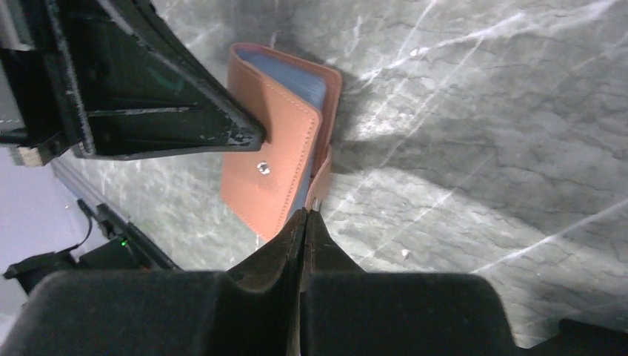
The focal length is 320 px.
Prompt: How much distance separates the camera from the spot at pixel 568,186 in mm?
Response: 127 millimeters

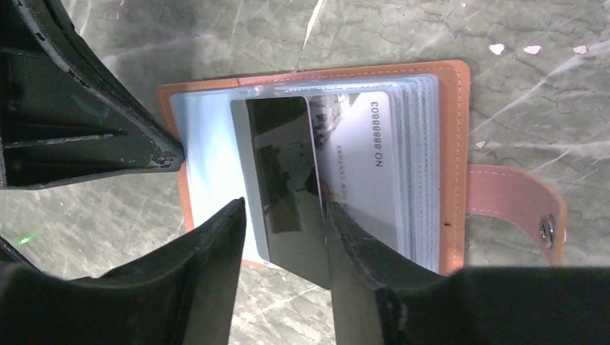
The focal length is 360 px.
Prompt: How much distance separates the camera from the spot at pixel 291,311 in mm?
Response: 217 millimeters

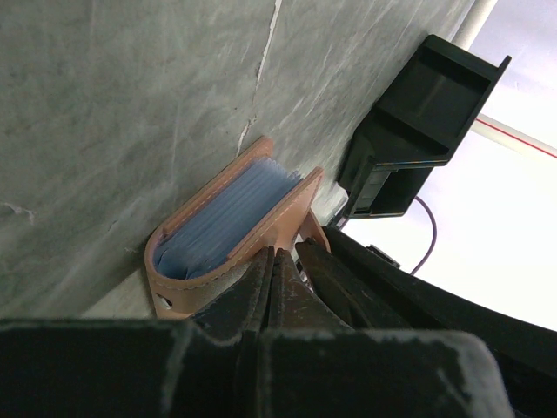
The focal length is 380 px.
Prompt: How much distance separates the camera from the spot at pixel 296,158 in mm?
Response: 212 millimeters

